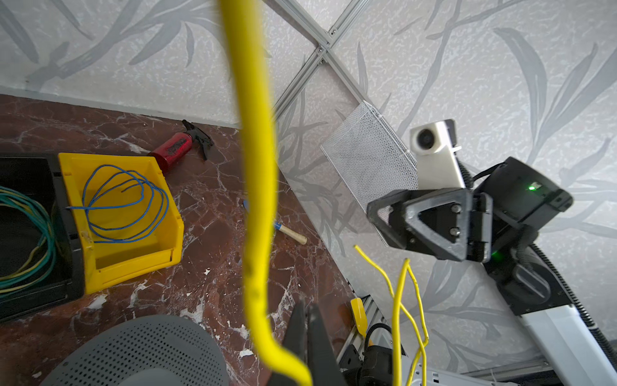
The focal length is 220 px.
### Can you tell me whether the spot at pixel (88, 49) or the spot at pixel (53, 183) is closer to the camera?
spot at pixel (53, 183)

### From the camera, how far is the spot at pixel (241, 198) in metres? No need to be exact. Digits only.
0.60

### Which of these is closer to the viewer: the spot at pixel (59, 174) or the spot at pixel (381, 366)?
spot at pixel (59, 174)

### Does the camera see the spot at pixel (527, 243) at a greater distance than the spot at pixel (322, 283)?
No

